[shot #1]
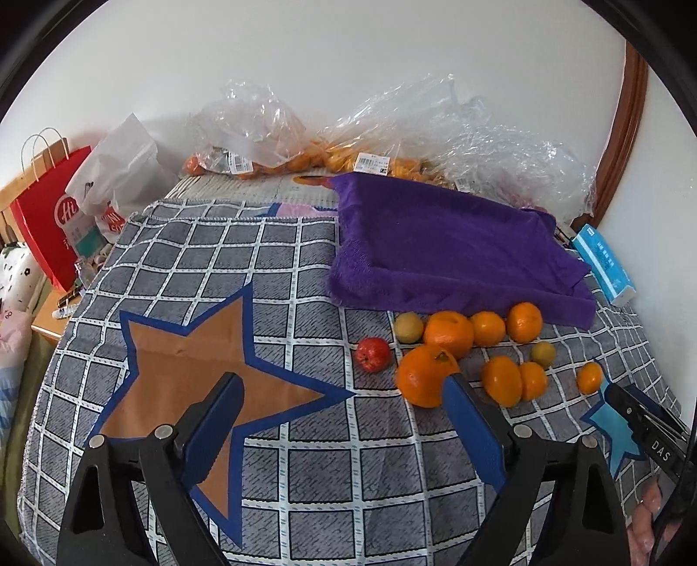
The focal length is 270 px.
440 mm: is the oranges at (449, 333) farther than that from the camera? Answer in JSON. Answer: {"result": false}
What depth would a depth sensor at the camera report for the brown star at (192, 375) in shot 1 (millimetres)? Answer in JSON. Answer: {"result_mm": 160}
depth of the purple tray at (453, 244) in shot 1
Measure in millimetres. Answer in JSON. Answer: {"result_mm": 308}
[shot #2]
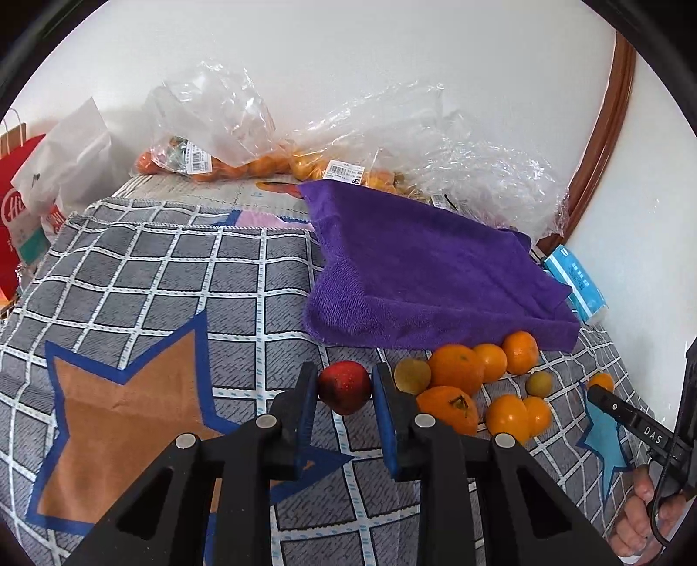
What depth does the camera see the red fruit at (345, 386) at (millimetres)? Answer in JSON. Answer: {"result_mm": 109}
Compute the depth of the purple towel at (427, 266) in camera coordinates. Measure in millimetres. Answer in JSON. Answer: {"result_mm": 282}
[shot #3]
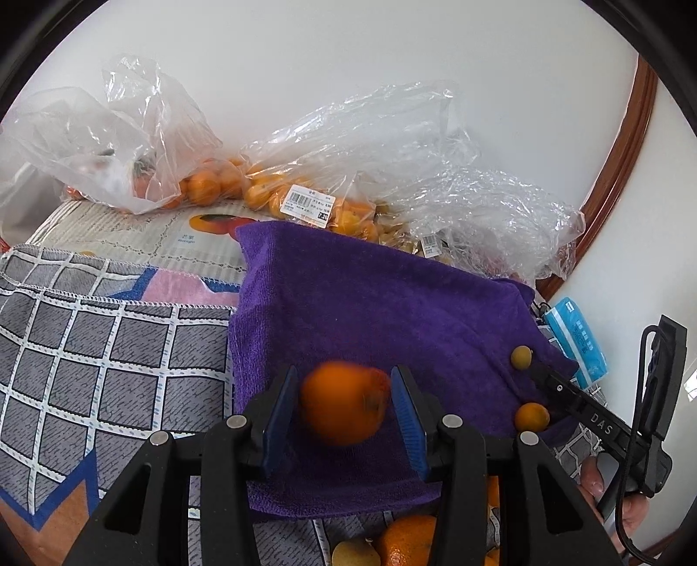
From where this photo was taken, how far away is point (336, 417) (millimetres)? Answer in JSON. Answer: {"result_mm": 113}
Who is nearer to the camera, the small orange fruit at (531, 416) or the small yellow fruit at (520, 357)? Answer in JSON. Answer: {"result": "small orange fruit"}
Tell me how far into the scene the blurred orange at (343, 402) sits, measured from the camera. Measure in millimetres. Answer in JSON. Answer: {"result_mm": 114}
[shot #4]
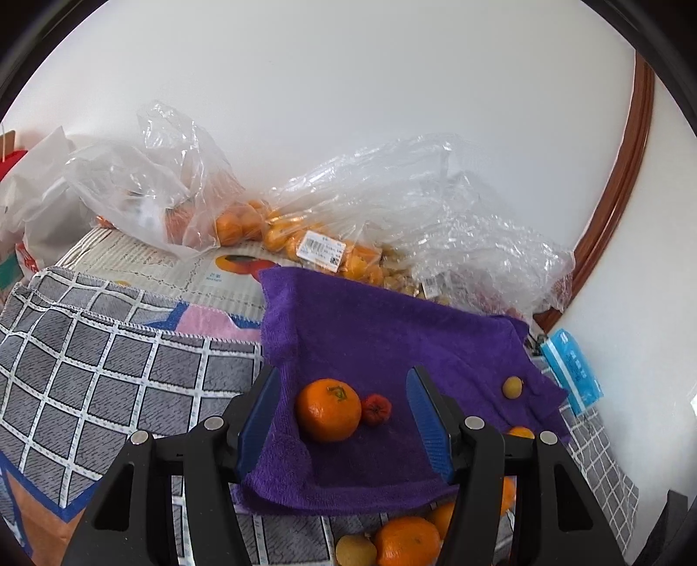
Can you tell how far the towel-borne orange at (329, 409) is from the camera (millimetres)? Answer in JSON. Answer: {"result_mm": 151}
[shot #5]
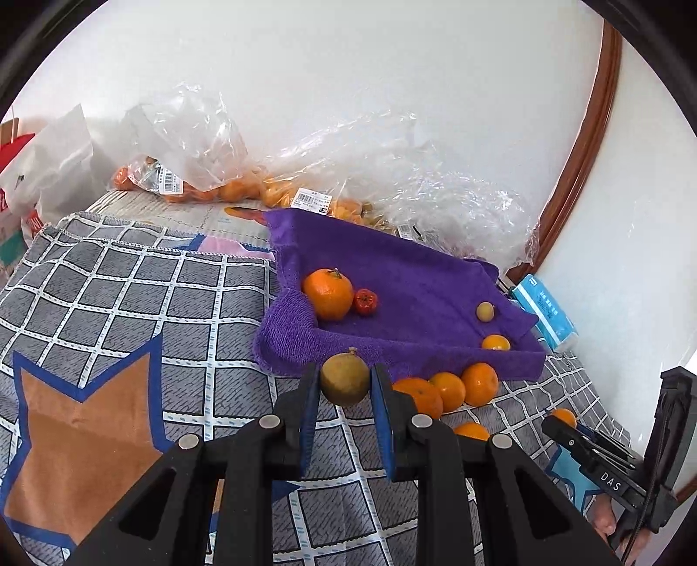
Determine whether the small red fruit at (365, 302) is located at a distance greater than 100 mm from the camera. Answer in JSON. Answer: {"result": true}
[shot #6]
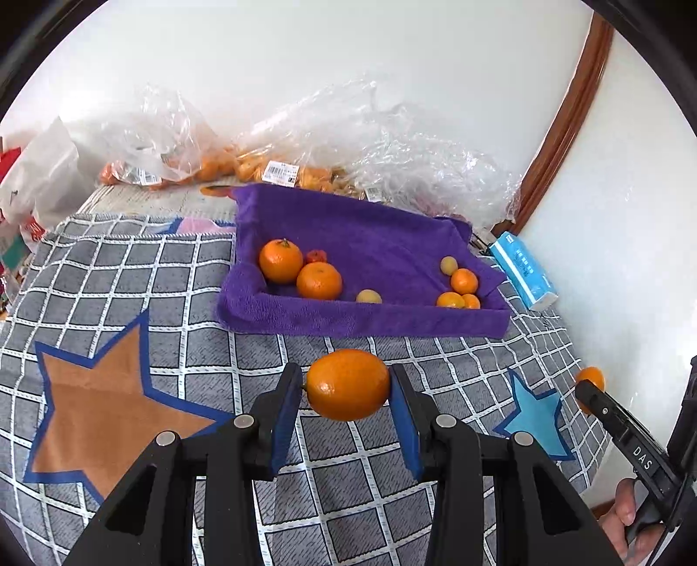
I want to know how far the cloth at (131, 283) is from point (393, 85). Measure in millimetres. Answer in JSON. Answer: {"result_mm": 524}
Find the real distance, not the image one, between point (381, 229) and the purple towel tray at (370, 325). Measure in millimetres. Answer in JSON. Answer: {"result_mm": 208}
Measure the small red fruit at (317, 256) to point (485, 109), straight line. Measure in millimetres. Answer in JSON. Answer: {"result_mm": 544}
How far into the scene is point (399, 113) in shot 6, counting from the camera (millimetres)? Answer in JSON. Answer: {"result_mm": 413}
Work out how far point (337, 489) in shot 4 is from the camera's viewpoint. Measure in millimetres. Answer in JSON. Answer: {"result_mm": 114}
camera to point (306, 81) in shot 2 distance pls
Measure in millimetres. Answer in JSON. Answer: {"result_mm": 327}
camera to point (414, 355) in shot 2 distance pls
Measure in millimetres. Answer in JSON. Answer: {"result_mm": 190}
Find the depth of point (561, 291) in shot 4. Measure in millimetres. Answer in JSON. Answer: {"result_mm": 429}
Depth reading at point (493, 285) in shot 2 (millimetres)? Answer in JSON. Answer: {"result_mm": 302}
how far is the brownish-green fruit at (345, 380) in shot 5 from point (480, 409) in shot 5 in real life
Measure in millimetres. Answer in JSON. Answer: {"result_mm": 179}
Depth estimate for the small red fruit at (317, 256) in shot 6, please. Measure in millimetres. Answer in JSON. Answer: {"result_mm": 271}
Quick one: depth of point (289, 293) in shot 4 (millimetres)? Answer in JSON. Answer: {"result_mm": 224}
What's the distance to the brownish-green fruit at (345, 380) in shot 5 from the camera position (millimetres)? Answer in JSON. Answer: {"result_mm": 107}
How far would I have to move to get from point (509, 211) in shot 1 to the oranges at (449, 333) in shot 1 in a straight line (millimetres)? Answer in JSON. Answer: {"result_mm": 313}
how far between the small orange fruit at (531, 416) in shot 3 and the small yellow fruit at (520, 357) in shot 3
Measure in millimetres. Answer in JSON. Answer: {"result_mm": 86}
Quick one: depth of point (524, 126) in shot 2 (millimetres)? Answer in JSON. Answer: {"result_mm": 394}
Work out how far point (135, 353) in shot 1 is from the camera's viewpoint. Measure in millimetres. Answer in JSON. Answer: {"result_mm": 157}
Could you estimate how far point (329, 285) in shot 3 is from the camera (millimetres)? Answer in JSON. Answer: {"result_mm": 224}
